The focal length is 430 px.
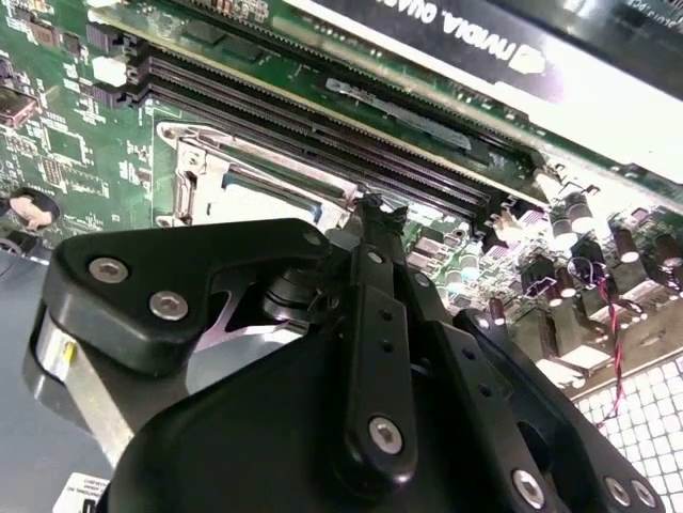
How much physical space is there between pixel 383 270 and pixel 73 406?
0.077 metres

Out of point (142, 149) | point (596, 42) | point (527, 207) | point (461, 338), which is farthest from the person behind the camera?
point (142, 149)

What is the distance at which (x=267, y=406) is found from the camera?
0.218ft

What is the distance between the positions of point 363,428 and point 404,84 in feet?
0.169

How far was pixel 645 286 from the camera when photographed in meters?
0.165

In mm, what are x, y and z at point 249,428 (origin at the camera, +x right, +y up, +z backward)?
(-13, -25, -62)

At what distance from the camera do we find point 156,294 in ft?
0.237

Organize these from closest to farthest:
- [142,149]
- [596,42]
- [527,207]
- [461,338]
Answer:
[596,42] → [461,338] → [527,207] → [142,149]

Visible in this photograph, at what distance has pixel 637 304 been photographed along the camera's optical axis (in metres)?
0.173

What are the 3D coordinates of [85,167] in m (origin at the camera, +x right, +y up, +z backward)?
(-0.115, 0.039, -0.190)

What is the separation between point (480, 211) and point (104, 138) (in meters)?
0.156

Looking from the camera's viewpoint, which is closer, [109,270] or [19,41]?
[109,270]

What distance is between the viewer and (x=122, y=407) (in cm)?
6.4

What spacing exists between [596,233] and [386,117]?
10.5 cm

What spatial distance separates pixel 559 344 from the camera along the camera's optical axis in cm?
19.2

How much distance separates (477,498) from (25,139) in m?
0.217

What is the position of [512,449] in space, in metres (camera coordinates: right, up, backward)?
(0.029, -0.033, -0.070)

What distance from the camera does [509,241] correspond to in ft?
0.517

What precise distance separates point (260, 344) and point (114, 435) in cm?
19.9

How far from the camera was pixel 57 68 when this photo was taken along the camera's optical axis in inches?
6.08

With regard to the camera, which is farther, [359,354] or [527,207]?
[527,207]

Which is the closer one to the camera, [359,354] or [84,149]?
[359,354]

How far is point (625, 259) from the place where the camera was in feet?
0.528
